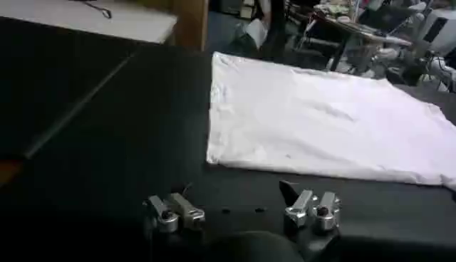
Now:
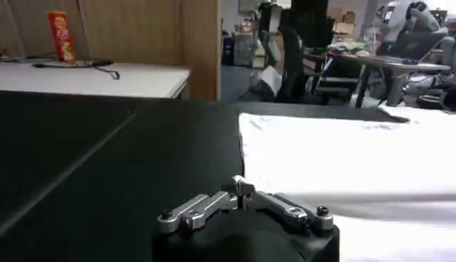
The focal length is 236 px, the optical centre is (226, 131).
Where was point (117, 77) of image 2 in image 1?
[108, 17]
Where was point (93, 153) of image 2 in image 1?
[108, 81]
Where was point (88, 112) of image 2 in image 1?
[93, 49]
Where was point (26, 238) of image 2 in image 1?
[83, 125]
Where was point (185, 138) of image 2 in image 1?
[175, 78]
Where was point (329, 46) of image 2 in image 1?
[315, 7]
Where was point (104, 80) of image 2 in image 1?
[96, 18]
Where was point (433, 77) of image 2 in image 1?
[399, 51]
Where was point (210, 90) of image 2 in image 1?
[195, 39]
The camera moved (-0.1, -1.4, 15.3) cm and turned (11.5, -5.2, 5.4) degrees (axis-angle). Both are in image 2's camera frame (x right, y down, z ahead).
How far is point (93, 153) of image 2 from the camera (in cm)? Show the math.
Match in image 1: (108, 81)
Lens distortion: small
Corrected for the turn = (108, 81) rotated by (-11.5, 5.2, -5.4) degrees = (134, 140)
Parallax in x = 134 − 93 = 41 px
Pixels from centre = 134 − 226 = -92 px
Depth = (focal length × move right − pixels from centre × move ahead) / parallax = (236 × (-0.1) − (-92) × 15.3) / 41 = (-23.6 − (-1407.6)) / 41 = 1384 / 41 = 33.8 cm
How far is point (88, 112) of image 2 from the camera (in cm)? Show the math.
Match in image 1: (93, 49)
Lens distortion: small
Corrected for the turn = (93, 49) rotated by (-11.5, 5.2, -5.4) degrees = (120, 112)
Parallax in x = 120 − 88 = 32 px
Pixels from centre = 120 − 226 = -106 px
Depth = (focal length × move right − pixels from centre × move ahead) / parallax = (236 × (-0.1) − (-106) × 15.3) / 32 = (-23.6 − (-1621.8)) / 32 = 1598.2 / 32 = 49.9 cm
